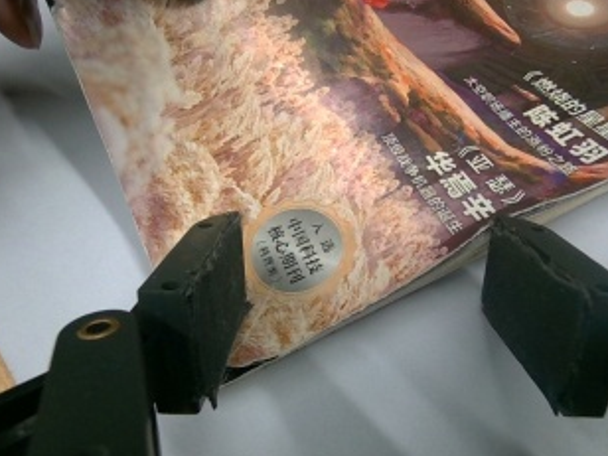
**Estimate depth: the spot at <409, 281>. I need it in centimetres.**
8.9 cm.

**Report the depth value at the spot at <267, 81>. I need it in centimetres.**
13.5 cm.

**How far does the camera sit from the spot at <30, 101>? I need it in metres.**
0.192 m.

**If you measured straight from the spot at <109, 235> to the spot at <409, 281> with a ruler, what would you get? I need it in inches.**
4.2 in.

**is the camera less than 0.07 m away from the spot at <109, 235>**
No.

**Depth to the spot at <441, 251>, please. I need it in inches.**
3.5 in.

